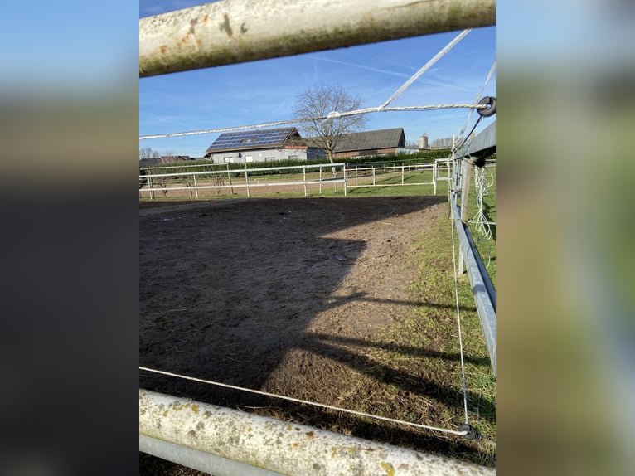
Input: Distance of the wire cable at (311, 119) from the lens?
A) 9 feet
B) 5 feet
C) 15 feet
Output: B)
